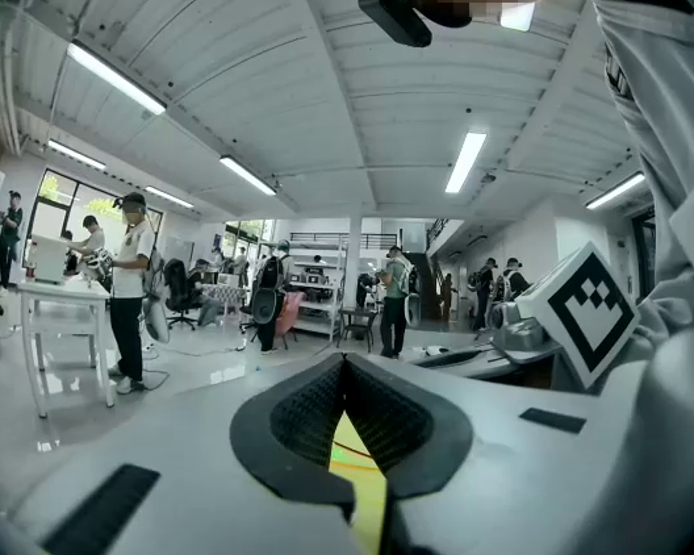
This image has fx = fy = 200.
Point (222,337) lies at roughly 308.8cm from the camera.
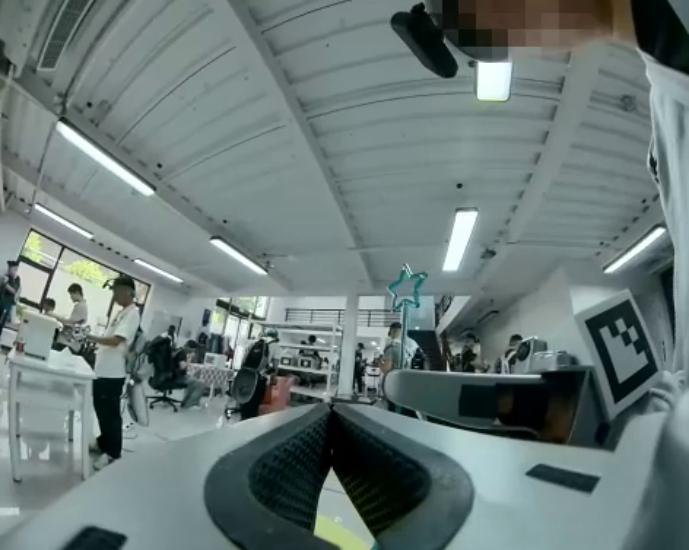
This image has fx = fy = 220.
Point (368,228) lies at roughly 302.0cm from the camera.
